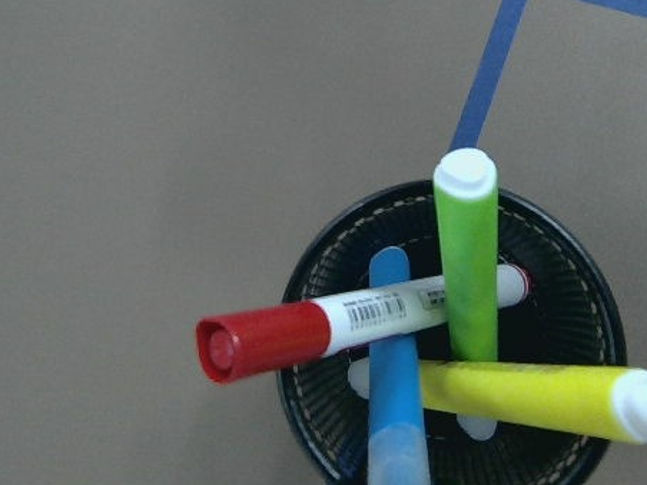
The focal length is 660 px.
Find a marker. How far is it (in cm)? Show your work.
Location: (258, 341)
Edge pixels: (317, 298), (327, 355)
Span in pixels = √((327 - 317)² + (355 - 298)²) = 58 px
Actual span ≈ 1.4 cm
Depth = focal length × actual span / span in pixels = 660 × 1.4 / 58 = 15.9 cm
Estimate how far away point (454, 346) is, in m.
0.194
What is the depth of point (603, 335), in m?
0.171
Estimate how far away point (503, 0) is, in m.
0.290
